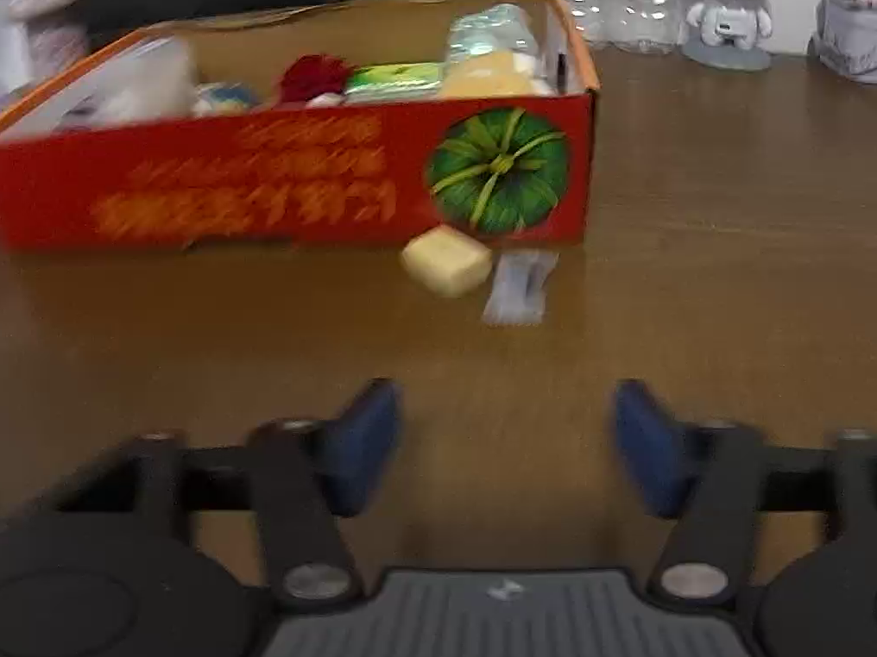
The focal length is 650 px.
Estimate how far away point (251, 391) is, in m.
0.208
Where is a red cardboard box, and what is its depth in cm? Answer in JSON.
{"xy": [281, 181], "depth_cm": 26.1}
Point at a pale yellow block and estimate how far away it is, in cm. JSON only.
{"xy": [446, 258], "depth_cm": 25.4}
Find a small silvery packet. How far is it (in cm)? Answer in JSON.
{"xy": [518, 283], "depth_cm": 25.7}
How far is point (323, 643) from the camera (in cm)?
4.4
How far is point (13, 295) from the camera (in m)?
0.253
